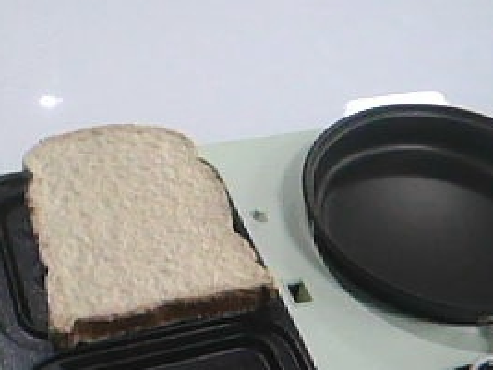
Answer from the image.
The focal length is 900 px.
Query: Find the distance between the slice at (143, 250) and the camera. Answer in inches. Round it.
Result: Roughly 17 inches.
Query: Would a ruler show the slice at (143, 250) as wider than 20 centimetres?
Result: No.
